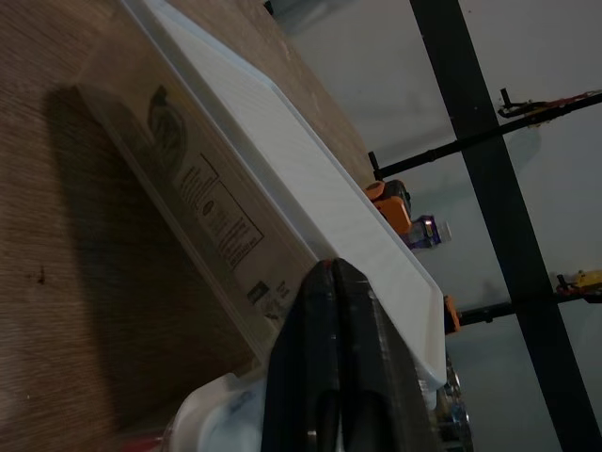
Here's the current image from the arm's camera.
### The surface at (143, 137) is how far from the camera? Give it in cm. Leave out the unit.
16.0

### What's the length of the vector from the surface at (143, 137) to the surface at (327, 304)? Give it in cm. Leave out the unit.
12.1

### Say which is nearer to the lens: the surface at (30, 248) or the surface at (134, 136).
surface at (30, 248)

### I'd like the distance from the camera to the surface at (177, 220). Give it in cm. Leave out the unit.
15.6

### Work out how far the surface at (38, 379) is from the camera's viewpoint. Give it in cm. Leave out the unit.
11.5

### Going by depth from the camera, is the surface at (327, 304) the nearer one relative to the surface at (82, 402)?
yes

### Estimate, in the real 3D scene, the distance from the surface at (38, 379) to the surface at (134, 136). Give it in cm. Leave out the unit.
9.9

